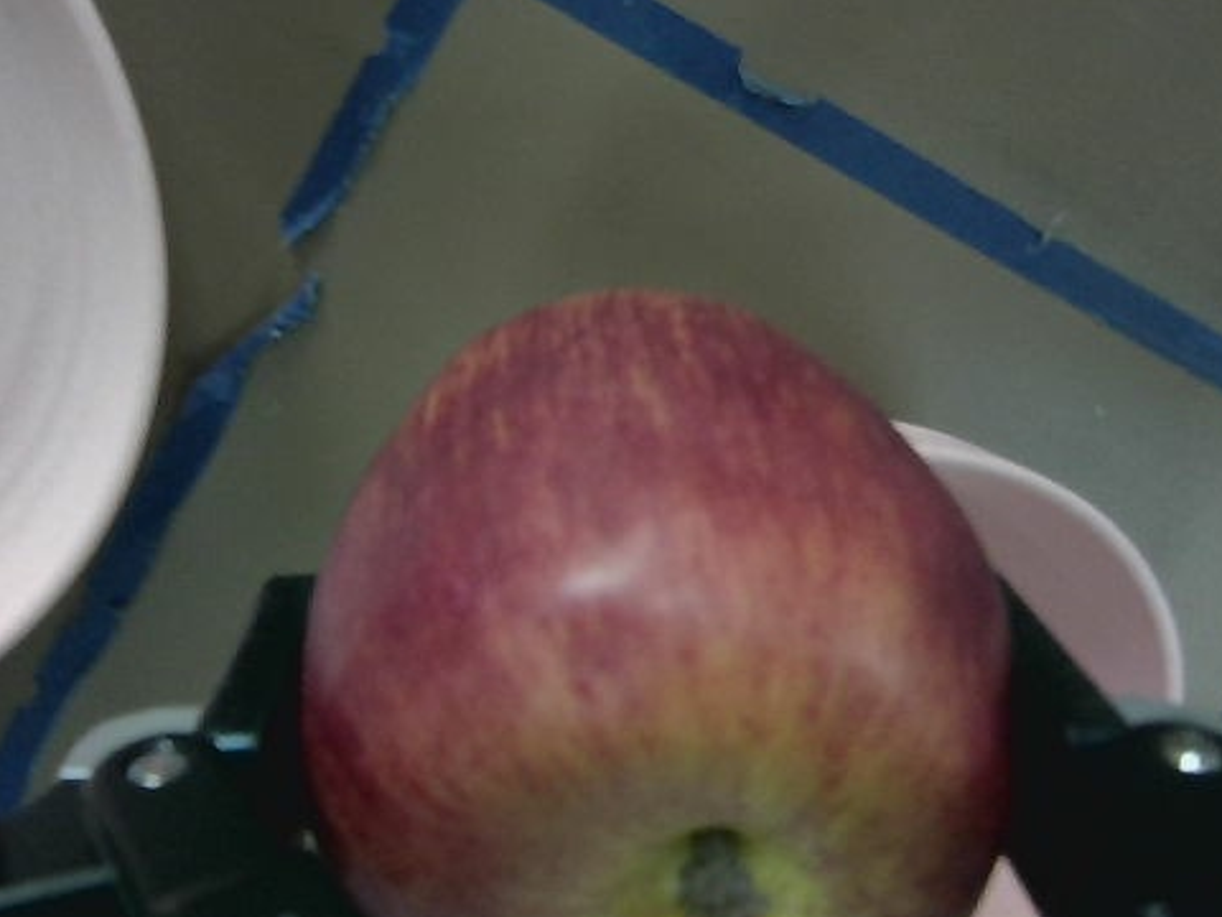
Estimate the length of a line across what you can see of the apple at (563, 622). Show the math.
Real size ≈ 6.9 cm
Edge pixels: (311, 622), (1004, 622)
Size in the image = 1004 − 311 = 693 px
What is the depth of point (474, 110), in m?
0.212
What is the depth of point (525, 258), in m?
0.222
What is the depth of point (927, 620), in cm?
10.8
